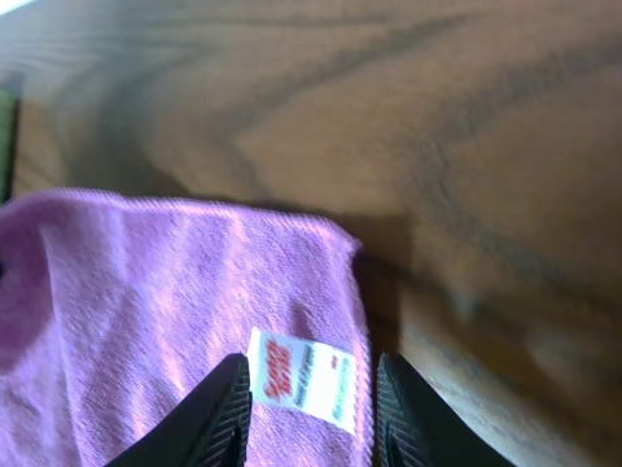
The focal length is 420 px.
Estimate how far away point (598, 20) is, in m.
0.10
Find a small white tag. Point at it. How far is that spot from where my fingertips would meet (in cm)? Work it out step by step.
Where the fingertips would meet: at (308, 386), depth ≈ 9.5 cm
Small white tag: at (303, 371), depth ≈ 13.3 cm
Ahead = object depth − fingertip depth = 13.3 − 9.5 = 3.8 cm
Right of the fingertips ≈ -0.2 cm
Down from the fingertips ≈ 0.9 cm
Straight-line distance = √(ahead² + right² + down²) = √(3.8² + (-0.2)² + 0.9²) = 3.9 cm
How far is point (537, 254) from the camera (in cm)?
9.9
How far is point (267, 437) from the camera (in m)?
0.14
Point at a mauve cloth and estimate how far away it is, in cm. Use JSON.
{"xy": [139, 286], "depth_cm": 19.3}
